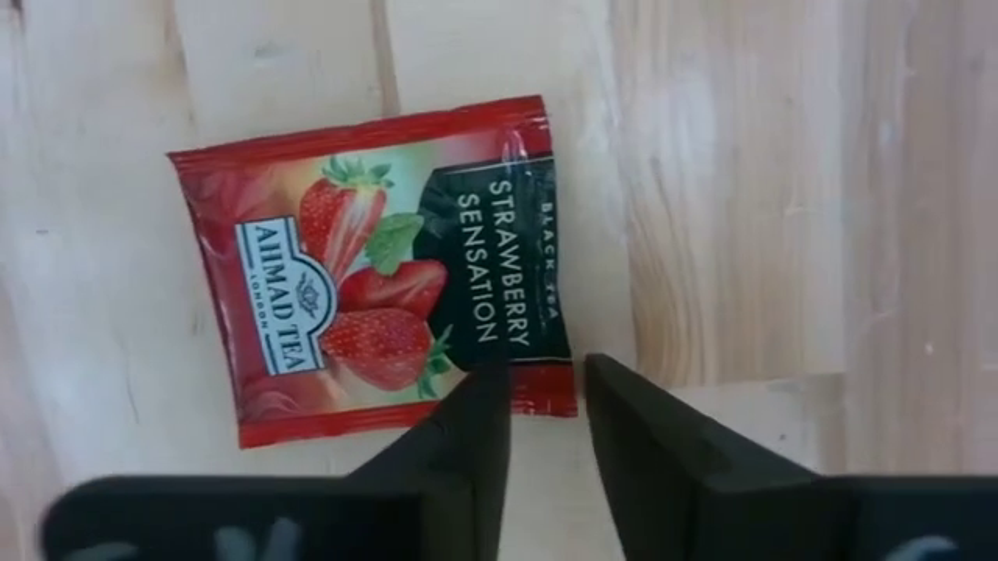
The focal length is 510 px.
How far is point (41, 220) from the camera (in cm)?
9.6
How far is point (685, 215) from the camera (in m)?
0.09
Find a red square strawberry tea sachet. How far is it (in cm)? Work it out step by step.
Location: (375, 267)
Edges: (217, 307), (558, 254)
Size in pixels = √((558 − 217)² + (307 − 254)²) = 345 px
True size ≈ 6.0 cm
Distance from the camera = focal length × true size / size in pixels = 510 × 6.0 / 345 = 8.9 cm
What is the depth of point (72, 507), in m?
0.04
